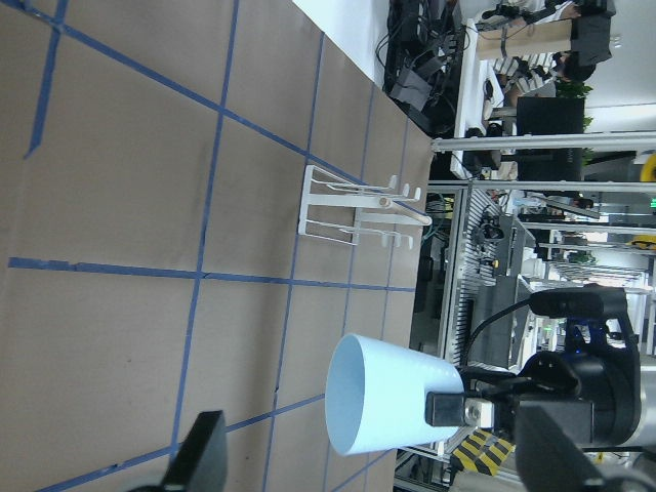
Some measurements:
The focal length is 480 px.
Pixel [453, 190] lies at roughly 212.1 centimeters from the camera.
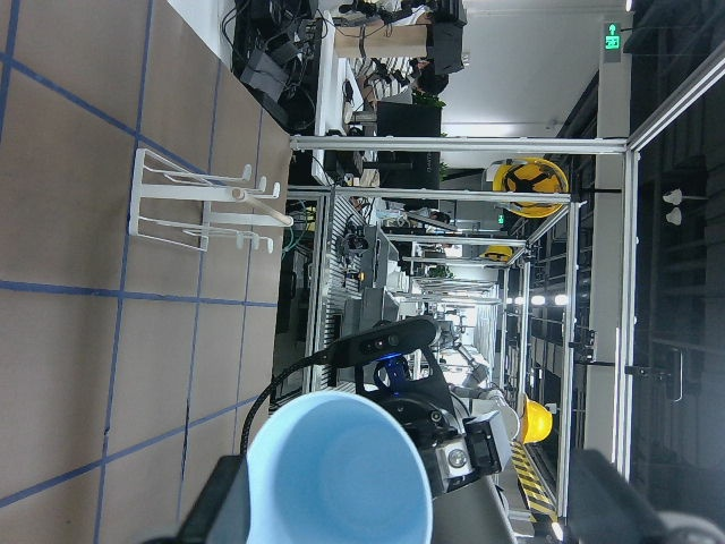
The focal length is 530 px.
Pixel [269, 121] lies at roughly 131.8 centimeters from the camera.
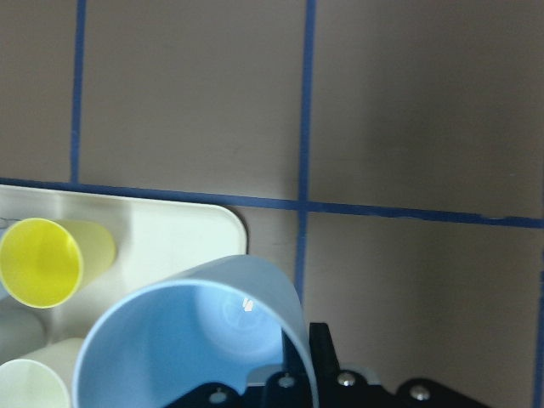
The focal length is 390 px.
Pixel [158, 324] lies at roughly 18.1 centimeters from the camera.
